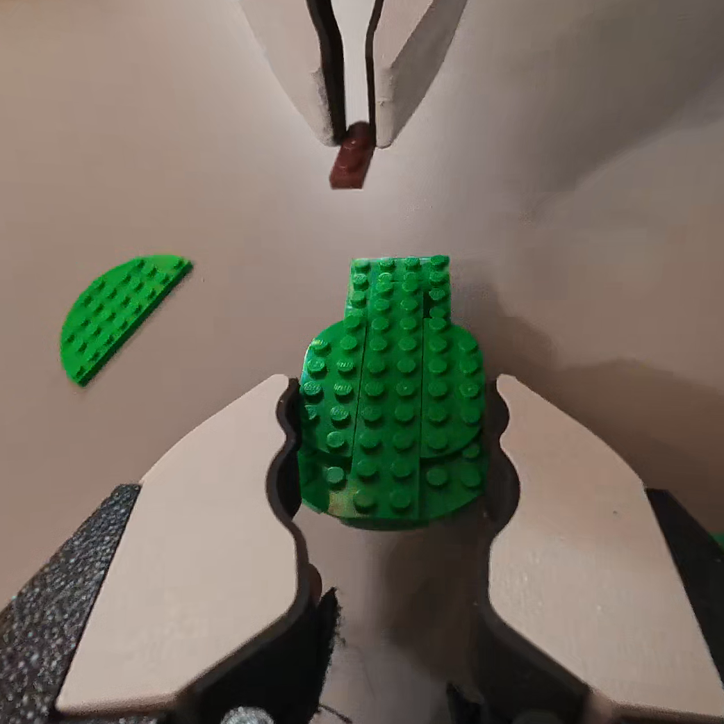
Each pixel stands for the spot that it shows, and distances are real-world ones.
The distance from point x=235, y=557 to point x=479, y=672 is 4 cm.
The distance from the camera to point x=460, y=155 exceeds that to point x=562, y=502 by 14 cm.
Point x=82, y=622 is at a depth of 7 cm.
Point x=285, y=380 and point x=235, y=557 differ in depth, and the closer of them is point x=235, y=557.
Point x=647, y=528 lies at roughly 8 cm from the camera.
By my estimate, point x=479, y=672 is 7 cm from the camera.
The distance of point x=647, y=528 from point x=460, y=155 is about 18 cm.
